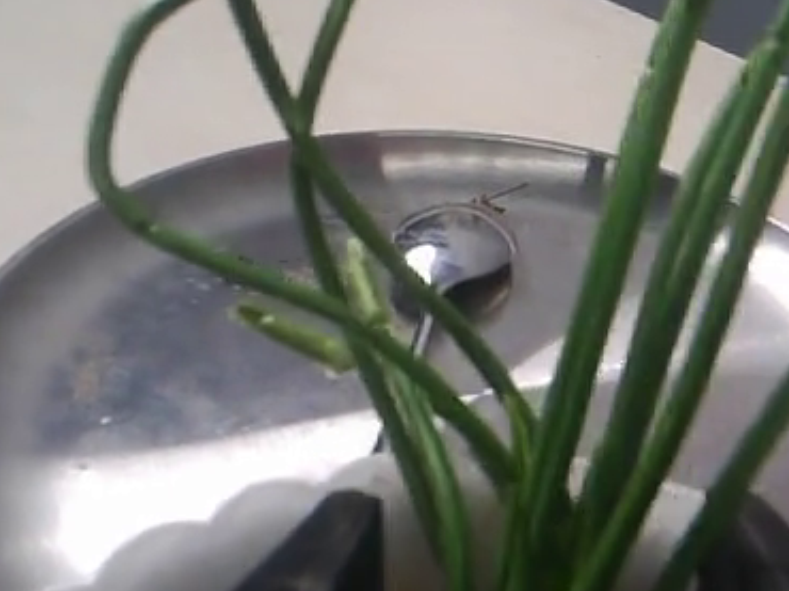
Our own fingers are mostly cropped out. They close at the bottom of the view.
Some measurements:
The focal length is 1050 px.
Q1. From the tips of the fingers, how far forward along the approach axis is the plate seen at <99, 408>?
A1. 134 mm.

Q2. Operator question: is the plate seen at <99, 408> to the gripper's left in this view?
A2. Yes.

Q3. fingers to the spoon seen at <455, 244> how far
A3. 223 mm.

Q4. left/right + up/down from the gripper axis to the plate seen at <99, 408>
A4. Left by 109 mm; down by 47 mm.

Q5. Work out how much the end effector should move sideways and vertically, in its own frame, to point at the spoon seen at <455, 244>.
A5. Left by 27 mm; down by 33 mm.

